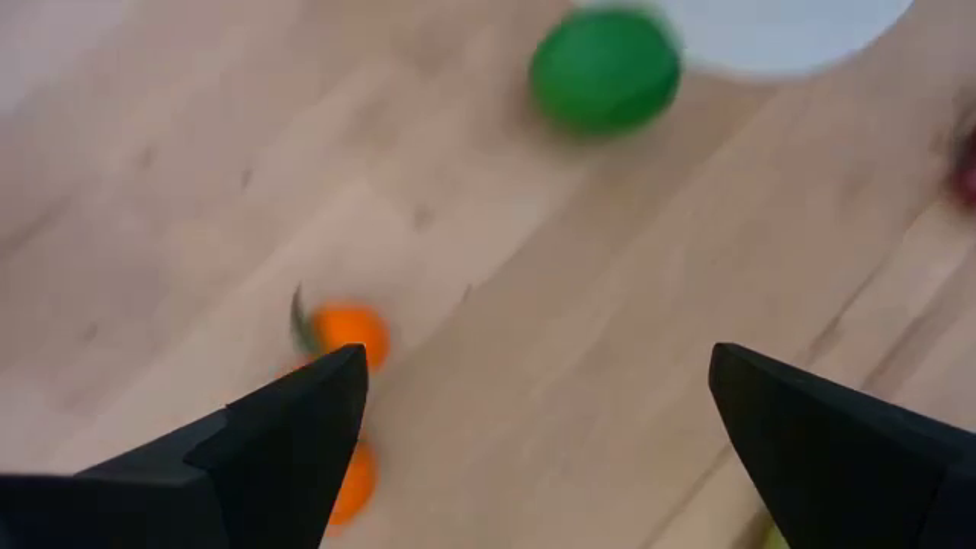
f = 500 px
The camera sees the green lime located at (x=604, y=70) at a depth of 0.251 metres.
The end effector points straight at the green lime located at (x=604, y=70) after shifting 0.047 metres to the right and 0.070 metres up.
